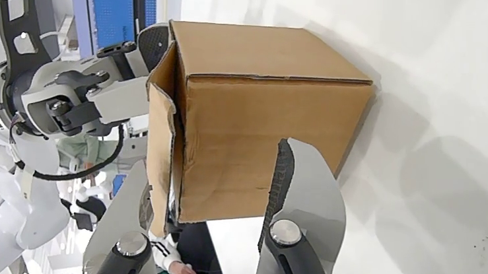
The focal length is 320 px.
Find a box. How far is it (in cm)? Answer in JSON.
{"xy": [228, 92], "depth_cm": 12.2}
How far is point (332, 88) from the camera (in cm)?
13.0
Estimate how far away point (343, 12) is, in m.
0.154
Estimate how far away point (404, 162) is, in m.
0.125
